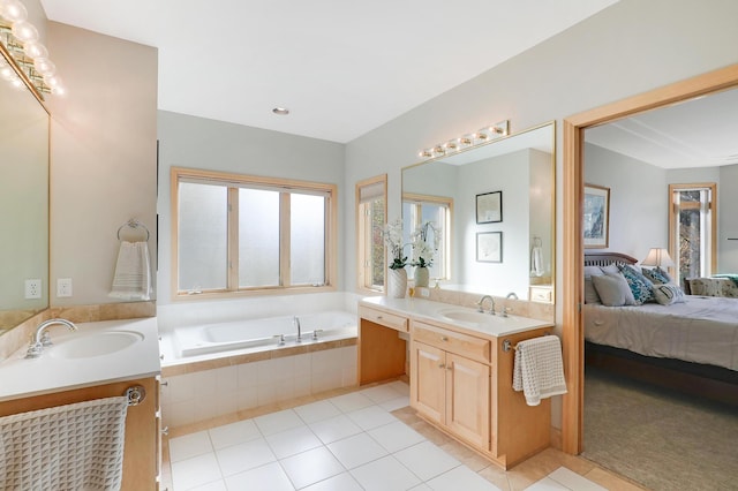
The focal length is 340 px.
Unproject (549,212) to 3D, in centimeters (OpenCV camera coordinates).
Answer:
(117, -21, 222)

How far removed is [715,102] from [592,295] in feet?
6.29

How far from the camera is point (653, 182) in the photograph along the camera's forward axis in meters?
4.51

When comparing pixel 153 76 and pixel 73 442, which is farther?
pixel 153 76

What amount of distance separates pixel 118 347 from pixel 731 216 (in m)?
6.33

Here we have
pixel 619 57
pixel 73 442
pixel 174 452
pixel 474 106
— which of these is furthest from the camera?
pixel 474 106

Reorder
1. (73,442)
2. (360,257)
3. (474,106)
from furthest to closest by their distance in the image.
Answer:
1. (360,257)
2. (474,106)
3. (73,442)

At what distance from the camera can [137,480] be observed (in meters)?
1.25

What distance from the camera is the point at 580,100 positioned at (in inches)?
80.7

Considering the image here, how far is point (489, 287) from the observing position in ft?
8.69

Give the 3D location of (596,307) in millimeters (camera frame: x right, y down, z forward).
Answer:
(2271, 615, 3406)

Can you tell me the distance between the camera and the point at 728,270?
4219 millimetres

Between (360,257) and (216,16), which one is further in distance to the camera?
(360,257)

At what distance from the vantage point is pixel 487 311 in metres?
2.59

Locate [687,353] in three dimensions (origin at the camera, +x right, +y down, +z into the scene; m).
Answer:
(2.59, 0.88, 2.78)

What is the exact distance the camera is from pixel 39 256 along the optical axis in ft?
6.27

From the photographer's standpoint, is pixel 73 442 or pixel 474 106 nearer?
pixel 73 442

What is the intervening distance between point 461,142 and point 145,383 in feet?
8.49

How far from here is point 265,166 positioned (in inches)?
154

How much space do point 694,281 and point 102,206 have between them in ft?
19.8

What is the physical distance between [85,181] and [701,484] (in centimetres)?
398

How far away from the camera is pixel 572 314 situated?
2104 mm

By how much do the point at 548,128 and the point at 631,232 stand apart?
3.17 m
